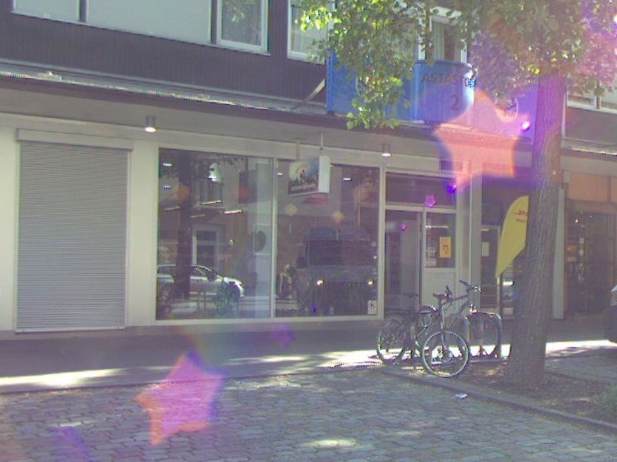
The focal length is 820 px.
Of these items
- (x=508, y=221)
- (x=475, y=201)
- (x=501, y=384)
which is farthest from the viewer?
(x=475, y=201)

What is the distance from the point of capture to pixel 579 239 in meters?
20.1

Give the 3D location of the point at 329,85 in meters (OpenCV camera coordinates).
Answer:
(0.36, -2.27, 13.37)

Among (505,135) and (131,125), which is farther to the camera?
(505,135)

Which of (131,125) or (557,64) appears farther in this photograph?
(131,125)

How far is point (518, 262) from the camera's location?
9.86 m

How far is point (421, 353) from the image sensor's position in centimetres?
1100

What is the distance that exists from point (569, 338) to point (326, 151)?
18.6ft

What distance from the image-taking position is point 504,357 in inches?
386

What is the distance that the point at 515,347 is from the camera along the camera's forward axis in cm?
975

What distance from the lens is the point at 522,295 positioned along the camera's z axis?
9.78 m

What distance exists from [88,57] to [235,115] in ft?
8.53

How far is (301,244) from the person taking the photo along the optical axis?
2393 cm

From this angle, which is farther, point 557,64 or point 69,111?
point 69,111

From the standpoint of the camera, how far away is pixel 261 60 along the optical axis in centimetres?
1524

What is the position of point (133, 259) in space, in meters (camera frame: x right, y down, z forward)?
(-2.89, 0.46, 13.99)

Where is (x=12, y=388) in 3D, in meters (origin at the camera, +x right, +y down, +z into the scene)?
(-3.01, 1.55, 8.63)

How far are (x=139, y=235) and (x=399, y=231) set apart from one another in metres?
6.64

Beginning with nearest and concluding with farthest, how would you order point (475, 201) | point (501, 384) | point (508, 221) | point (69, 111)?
point (501, 384)
point (69, 111)
point (508, 221)
point (475, 201)

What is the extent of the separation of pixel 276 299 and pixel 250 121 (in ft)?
11.6

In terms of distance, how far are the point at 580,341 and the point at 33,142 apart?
9340 millimetres

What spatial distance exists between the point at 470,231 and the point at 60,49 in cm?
888

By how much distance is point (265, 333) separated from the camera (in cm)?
1354
